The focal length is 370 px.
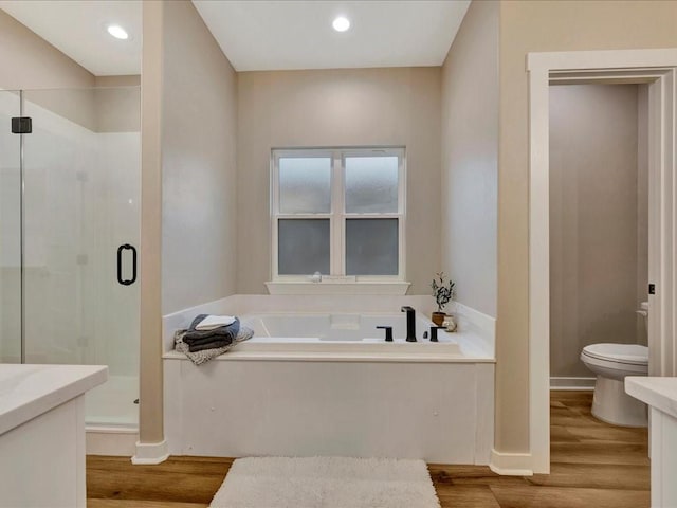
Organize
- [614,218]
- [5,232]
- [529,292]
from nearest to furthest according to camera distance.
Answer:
[529,292] < [5,232] < [614,218]

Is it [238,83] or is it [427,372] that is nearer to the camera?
[427,372]

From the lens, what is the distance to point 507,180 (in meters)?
1.90

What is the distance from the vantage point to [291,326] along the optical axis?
3076 millimetres

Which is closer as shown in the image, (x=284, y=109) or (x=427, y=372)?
(x=427, y=372)

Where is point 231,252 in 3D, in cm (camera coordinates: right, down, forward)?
(-90, -1, 308)

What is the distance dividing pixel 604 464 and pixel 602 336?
134 cm

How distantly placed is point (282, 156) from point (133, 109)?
124 cm

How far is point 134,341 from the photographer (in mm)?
2377

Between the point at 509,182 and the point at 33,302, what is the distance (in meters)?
3.07

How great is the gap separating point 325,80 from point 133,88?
1.50 meters

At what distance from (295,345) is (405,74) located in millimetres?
2415

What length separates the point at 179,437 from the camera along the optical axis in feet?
6.64

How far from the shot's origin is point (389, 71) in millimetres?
3102

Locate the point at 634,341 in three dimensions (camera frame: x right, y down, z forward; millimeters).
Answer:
(2399, 708, 2965)

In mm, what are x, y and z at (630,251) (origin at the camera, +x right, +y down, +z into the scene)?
(2377, -21, 2969)

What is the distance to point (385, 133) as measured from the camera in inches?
124

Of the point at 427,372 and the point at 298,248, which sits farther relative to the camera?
the point at 298,248

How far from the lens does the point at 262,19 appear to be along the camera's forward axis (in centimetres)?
246

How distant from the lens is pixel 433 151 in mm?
3133

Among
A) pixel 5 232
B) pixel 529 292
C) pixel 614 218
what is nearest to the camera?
pixel 529 292

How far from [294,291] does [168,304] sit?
4.17 feet

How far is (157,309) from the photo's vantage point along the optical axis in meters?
1.99
